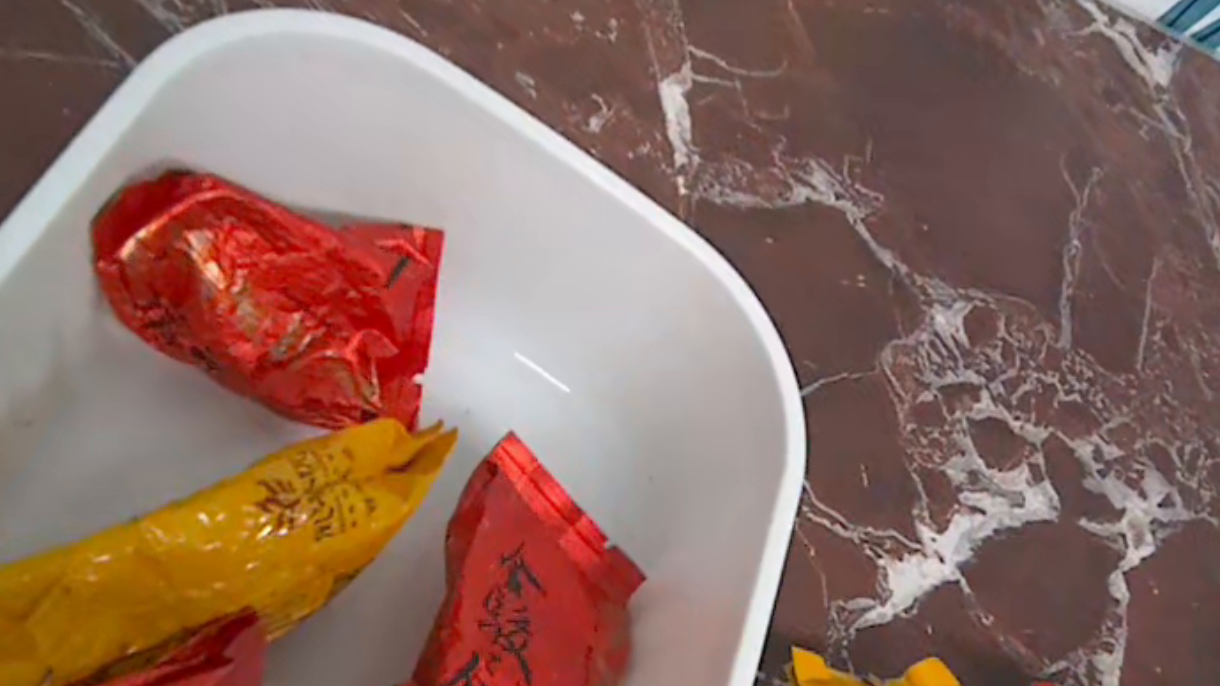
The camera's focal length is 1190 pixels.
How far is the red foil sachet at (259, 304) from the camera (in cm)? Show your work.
Physical size ≈ 4.2 cm
Opposite edges: (238, 393), (283, 207)
Apparent size = √((283 − 238)² + (393 − 207)²) = 191 px
Depth = focal length × physical size ÷ apparent size = 1190 × 4.2 ÷ 191 = 26.2 cm
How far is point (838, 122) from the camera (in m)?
0.447
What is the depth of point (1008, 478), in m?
0.418
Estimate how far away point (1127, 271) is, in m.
0.504
